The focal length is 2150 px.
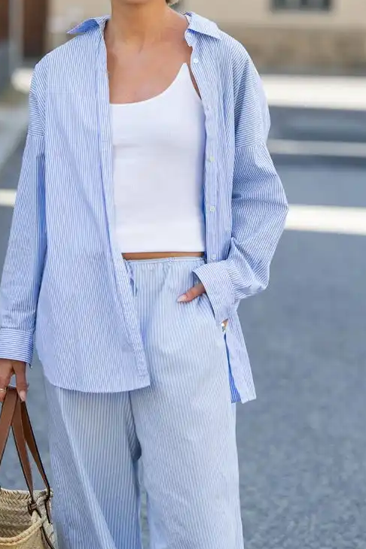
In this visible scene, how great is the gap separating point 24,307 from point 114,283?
27cm

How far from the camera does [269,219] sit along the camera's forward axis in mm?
4213

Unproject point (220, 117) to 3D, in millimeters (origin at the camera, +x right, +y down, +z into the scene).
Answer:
(71, -301, 4120)

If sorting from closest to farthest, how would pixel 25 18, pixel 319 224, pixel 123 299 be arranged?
pixel 123 299, pixel 319 224, pixel 25 18

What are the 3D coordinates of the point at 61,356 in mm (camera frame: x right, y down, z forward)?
(-235, 159, 4142)

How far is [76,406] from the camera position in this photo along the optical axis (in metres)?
4.17

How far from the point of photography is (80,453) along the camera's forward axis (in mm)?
4196

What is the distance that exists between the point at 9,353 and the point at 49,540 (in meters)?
0.38

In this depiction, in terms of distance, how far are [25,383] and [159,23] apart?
756 millimetres

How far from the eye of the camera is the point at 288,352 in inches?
398

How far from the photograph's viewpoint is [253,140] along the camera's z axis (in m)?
4.20

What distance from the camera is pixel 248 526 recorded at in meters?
6.57

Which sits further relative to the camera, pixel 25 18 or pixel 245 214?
pixel 25 18

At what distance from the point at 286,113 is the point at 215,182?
2962 centimetres

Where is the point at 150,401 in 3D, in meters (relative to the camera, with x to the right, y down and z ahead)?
(-0.06, 0.25, 4.12)

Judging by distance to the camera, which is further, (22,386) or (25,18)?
(25,18)

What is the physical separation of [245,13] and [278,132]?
22.5 metres

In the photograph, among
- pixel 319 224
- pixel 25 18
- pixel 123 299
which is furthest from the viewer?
pixel 25 18

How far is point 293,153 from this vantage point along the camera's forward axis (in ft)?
81.4

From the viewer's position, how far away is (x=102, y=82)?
4063 mm

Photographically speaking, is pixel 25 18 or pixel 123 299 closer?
pixel 123 299

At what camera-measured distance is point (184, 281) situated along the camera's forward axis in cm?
410

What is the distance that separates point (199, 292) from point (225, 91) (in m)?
0.40
